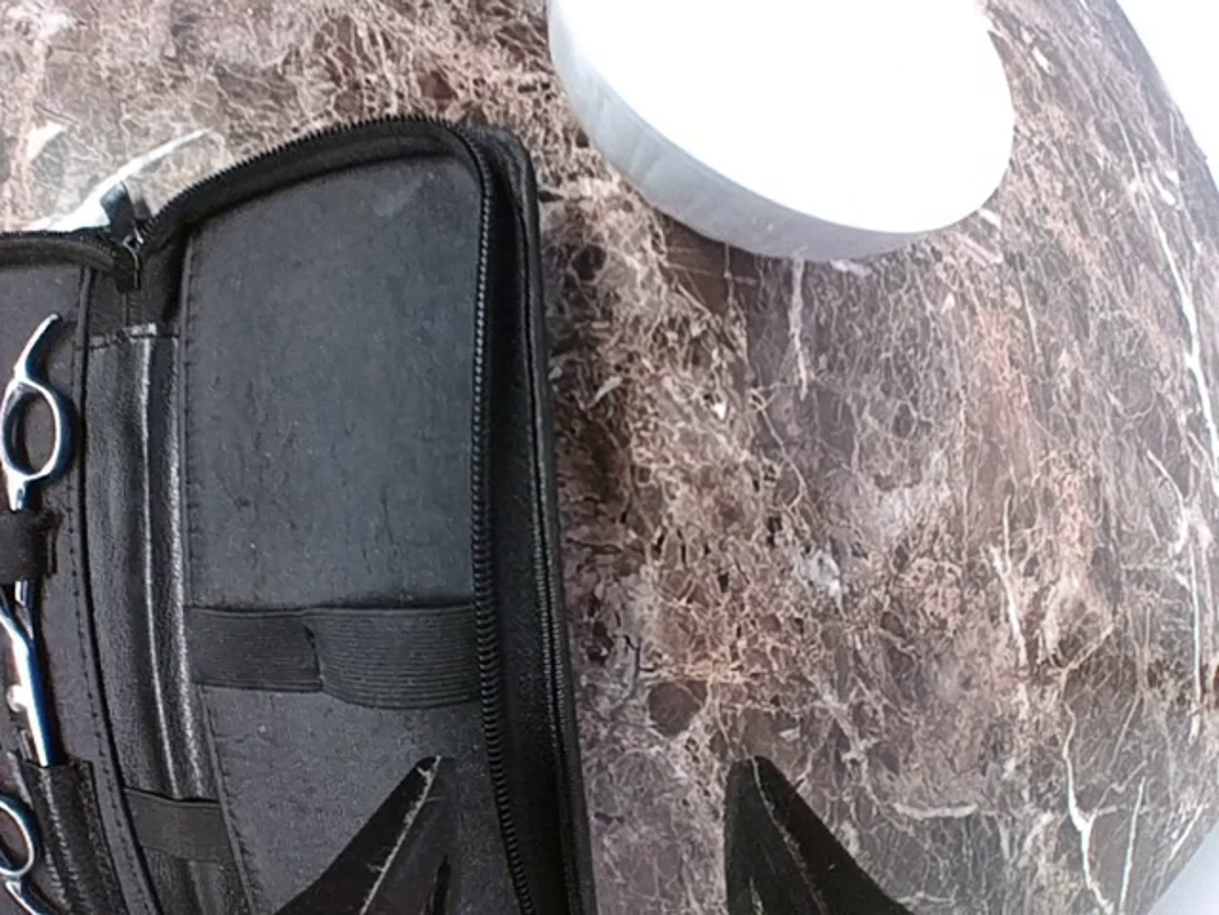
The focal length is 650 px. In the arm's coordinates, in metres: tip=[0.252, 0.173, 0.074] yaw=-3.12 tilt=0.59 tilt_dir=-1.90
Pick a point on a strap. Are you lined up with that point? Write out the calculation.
Strap: at (412, 656)
Where the gripper would land: (575, 759)
Error right in the image ≈ -0.029 m
Error up in the image ≈ 0.017 m
Image right, in the arm's axes = (cos(yaw), sin(yaw)) = (cos(-3.12), sin(-3.12)) = (-1.000, -0.022)
Image up, in the arm's axes = (-sin(yaw), cos(yaw)) = (0.022, -1.000)
Move = error right · image right + error up · image up = -0.029 · (-1.000, -0.022) + 0.017 · (0.022, -1.000) = (0.029, -0.016) m
Target = tip + move = (0.252, 0.173) + (0.029, -0.016) = (0.281, 0.157) m
Distance to move = √(0.029² + (-0.016)²) = 0.033 m
Lined up (within 0.02 m)? 0.033 ≥ 0.02, so no
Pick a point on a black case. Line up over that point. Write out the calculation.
Black case: at (307, 643)
Where the gripper would land: (575, 759)
Error right in the image ≈ -0.052 m
Error up in the image ≈ 0.016 m
Image right, in the arm's axes = (cos(yaw), sin(yaw)) = (cos(-3.12), sin(-3.12)) = (-1.000, -0.022)
Image up, in the arm's axes = (-sin(yaw), cos(yaw)) = (0.022, -1.000)
Move = error right · image right + error up · image up = -0.052 · (-1.000, -0.022) + 0.016 · (0.022, -1.000) = (0.052, -0.015) m
Target = tip + move = (0.252, 0.173) + (0.052, -0.015) = (0.304, 0.158) m
Distance to move = √(0.052² + (-0.015)²) = 0.054 m
Lined up before the move (within 0.02 m)? 0.054 ≥ 0.02, so no
